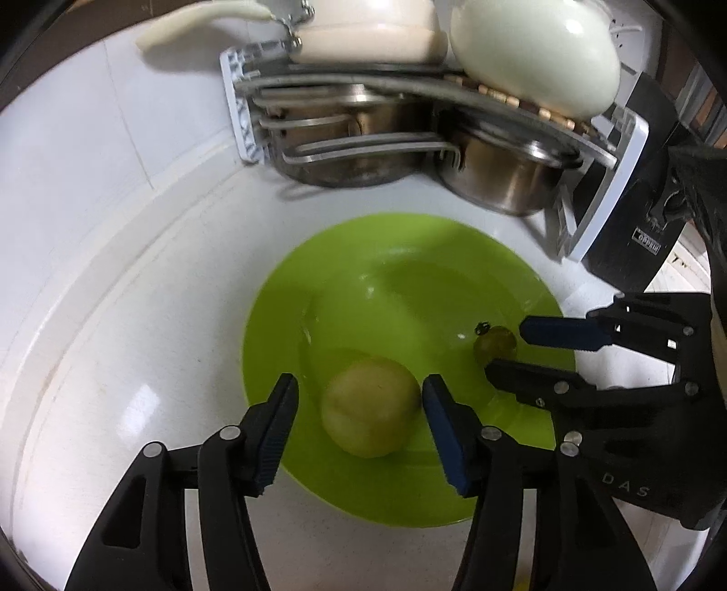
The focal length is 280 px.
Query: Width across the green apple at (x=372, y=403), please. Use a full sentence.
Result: The width of the green apple at (x=372, y=403) is 4.1 centimetres.
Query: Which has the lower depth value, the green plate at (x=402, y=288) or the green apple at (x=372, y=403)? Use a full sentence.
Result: Out of the green plate at (x=402, y=288) and the green apple at (x=372, y=403), closest to the camera is the green apple.
